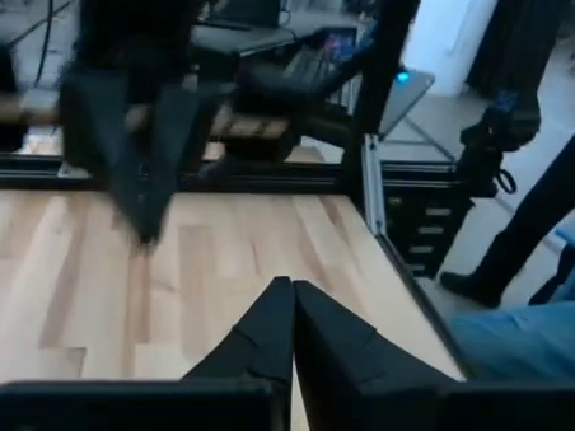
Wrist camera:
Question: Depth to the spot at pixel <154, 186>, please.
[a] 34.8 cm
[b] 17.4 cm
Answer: b

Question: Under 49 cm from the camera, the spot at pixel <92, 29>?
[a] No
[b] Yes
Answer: b

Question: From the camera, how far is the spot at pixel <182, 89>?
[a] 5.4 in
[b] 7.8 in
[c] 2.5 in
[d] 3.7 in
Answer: b

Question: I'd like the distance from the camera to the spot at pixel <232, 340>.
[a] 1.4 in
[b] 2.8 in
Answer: b

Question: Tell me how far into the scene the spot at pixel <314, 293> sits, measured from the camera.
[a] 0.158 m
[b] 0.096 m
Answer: b

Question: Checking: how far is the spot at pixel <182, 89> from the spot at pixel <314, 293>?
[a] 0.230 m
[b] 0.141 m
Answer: b

